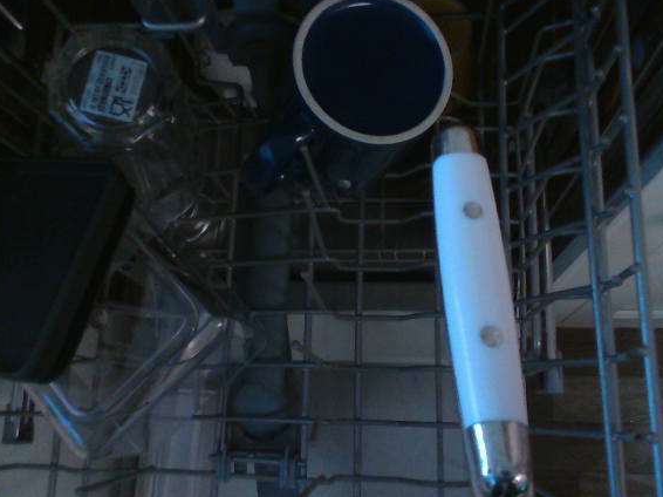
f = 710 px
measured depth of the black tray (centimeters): 32.5
